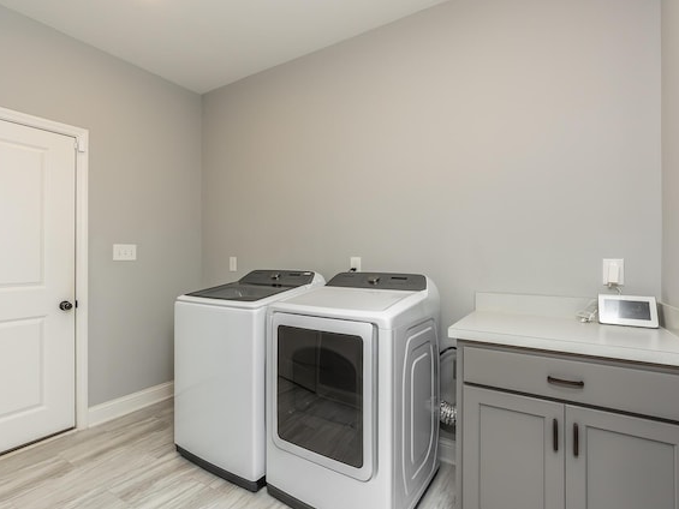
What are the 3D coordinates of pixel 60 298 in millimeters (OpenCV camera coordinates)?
(-1840, 290, 2326)

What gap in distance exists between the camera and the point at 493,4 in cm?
194

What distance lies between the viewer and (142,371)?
9.13 feet

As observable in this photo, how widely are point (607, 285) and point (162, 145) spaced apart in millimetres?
3134

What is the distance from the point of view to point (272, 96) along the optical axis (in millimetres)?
2772

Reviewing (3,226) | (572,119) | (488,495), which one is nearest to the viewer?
(488,495)

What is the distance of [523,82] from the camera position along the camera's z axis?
1.86 m

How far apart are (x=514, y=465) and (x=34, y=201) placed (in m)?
2.92

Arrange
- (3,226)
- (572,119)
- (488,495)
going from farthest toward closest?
(3,226) → (572,119) → (488,495)

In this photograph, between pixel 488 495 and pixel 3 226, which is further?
pixel 3 226

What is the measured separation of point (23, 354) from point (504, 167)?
303 cm

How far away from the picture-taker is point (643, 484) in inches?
45.3

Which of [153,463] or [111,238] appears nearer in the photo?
[153,463]

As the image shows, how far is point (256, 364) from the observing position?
1729 millimetres

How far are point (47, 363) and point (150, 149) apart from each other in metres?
1.68

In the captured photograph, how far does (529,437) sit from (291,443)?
39.5 inches

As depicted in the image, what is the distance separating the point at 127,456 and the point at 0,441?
29.6 inches

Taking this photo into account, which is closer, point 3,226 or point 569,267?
point 569,267

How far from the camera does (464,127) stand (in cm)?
201

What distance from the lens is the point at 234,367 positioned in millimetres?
1783

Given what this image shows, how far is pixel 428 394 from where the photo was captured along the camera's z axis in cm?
178

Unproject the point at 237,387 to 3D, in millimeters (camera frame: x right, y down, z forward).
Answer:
(-511, 664, 1774)

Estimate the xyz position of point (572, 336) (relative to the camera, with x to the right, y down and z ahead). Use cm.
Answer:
(85, 30, 132)
